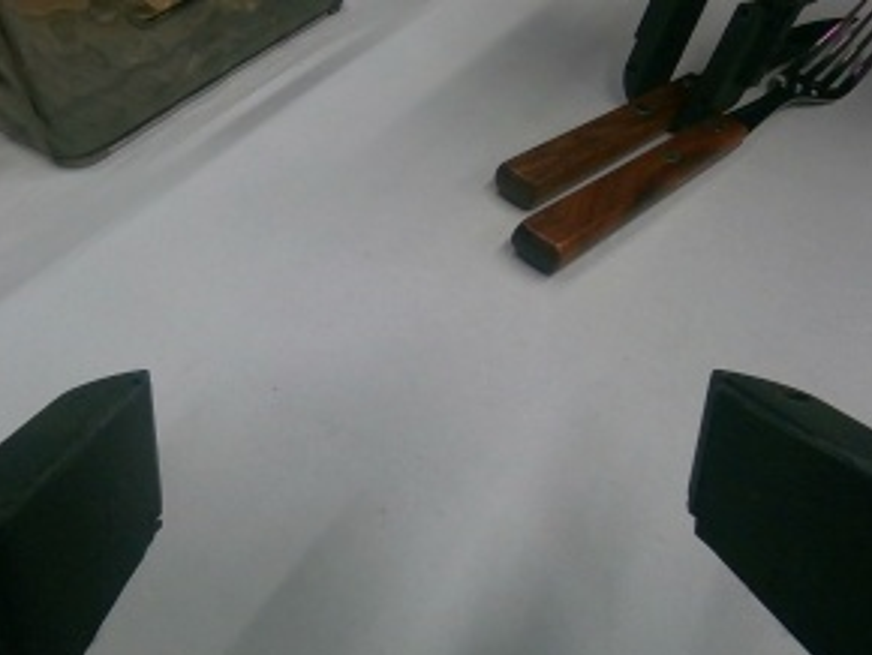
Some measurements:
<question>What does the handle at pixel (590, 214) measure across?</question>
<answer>1.5 cm</answer>
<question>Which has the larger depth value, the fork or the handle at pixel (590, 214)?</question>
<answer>the fork</answer>
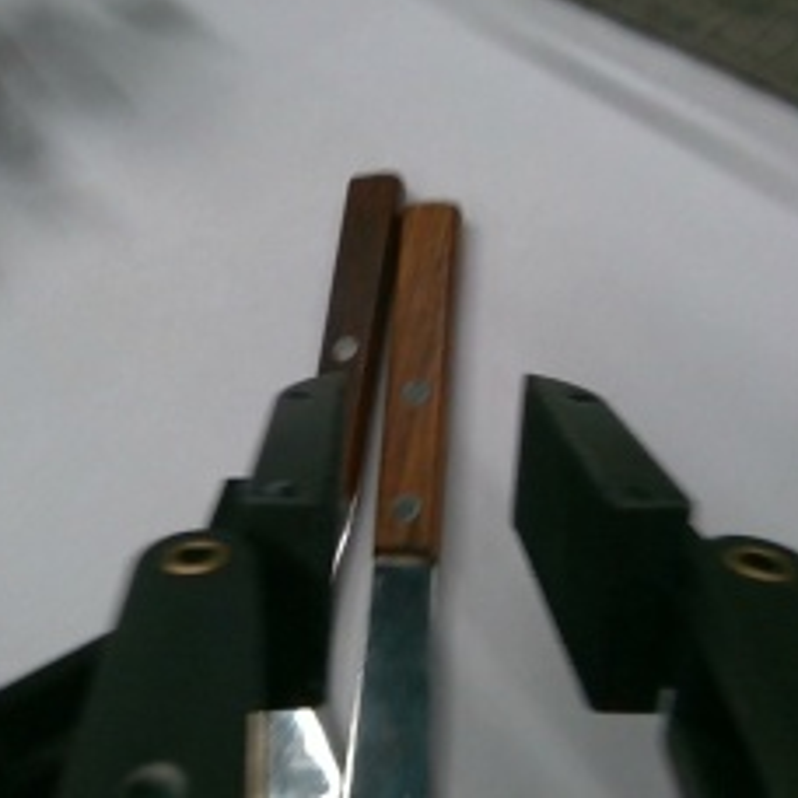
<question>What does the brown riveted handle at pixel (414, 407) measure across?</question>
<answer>1.2 cm</answer>
